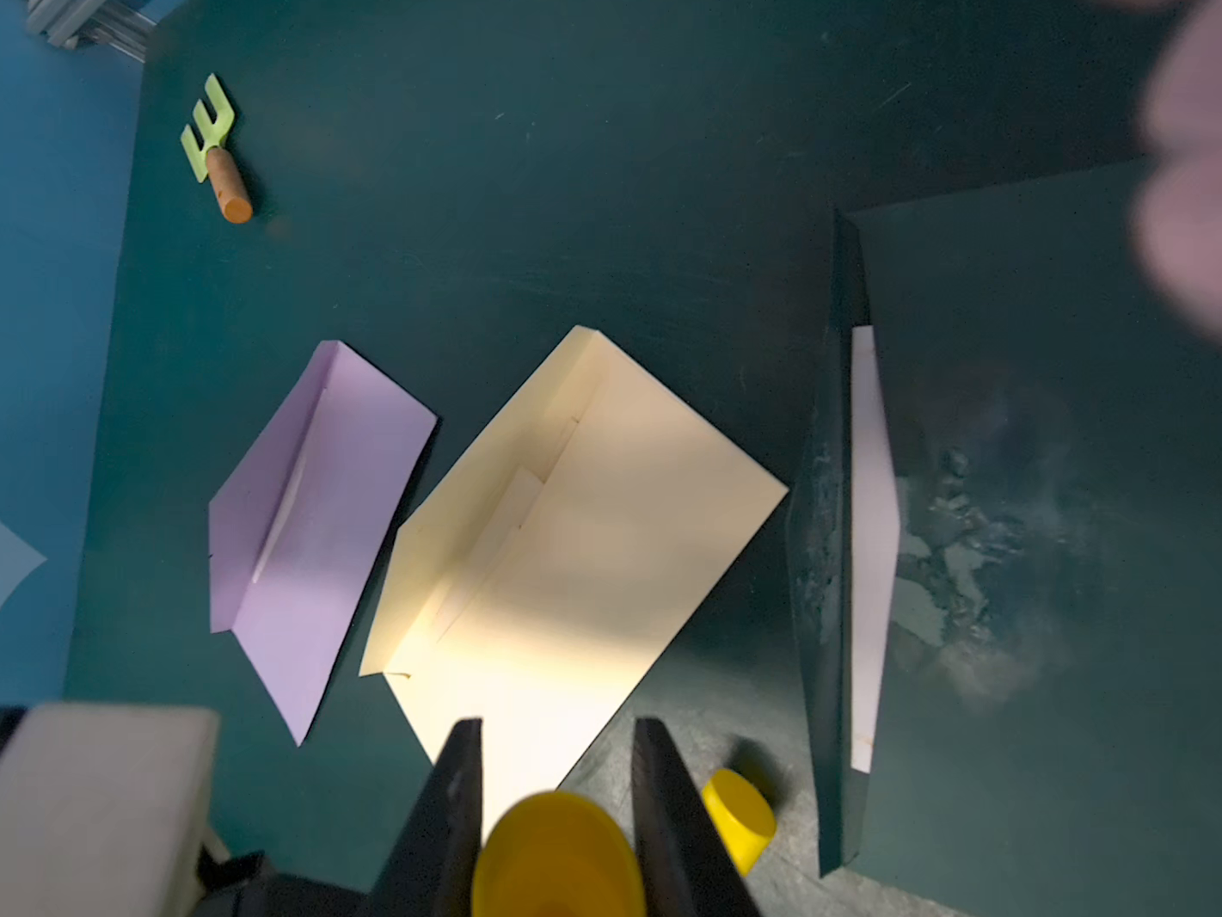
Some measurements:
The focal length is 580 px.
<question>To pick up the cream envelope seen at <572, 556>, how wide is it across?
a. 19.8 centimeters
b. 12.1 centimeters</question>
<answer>b.</answer>
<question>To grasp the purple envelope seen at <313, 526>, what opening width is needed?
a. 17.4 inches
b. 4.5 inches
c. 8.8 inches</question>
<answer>b.</answer>
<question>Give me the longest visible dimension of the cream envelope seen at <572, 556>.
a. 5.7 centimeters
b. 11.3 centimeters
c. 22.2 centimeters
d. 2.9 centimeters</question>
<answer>c.</answer>
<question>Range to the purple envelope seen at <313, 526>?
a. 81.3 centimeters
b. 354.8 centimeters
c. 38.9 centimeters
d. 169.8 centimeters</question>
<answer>c.</answer>
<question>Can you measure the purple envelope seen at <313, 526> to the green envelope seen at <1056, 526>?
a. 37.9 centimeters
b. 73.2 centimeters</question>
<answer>a.</answer>
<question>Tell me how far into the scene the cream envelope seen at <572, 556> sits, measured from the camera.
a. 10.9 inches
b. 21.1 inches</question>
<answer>a.</answer>
